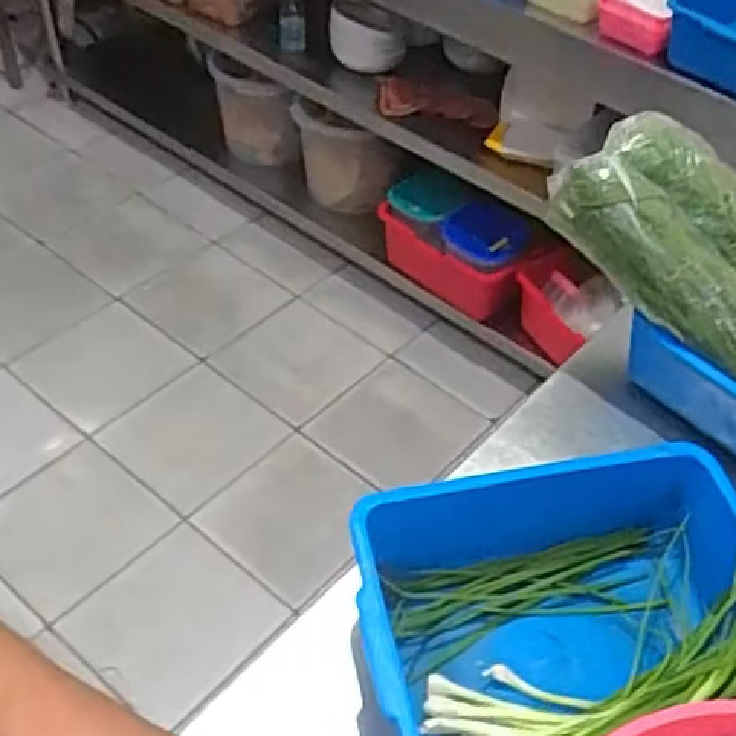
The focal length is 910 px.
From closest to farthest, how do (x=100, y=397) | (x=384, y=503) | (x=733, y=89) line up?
(x=384, y=503) → (x=733, y=89) → (x=100, y=397)

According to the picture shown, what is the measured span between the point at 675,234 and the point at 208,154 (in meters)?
1.888

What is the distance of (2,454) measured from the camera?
1.977 meters

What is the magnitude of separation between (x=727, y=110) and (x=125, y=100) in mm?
1805

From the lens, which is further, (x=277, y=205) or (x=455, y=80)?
(x=277, y=205)

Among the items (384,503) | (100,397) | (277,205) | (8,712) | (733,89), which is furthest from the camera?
(277,205)

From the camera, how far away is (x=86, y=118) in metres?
2.734

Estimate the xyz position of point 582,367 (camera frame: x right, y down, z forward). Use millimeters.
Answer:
(231, -1, 958)

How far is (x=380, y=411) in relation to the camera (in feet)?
6.660

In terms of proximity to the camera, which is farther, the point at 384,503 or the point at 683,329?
the point at 683,329

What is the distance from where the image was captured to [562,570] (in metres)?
0.732

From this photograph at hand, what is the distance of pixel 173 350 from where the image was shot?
2105 millimetres

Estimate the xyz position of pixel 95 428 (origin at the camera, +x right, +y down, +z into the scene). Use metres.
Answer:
(-0.578, 0.128, 1.994)

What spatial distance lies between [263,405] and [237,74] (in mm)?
841

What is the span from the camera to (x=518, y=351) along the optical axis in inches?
80.03

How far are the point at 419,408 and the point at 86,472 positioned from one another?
0.720m

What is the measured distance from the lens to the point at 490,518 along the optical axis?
70.9 centimetres

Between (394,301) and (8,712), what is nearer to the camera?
(8,712)

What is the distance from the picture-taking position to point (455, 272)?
2016mm

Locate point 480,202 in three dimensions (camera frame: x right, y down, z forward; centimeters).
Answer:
(23.5, -34.5, 187.1)

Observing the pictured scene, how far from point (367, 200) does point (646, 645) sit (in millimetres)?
1560

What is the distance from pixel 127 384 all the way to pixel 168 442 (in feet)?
0.616

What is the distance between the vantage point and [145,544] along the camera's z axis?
187.0 cm
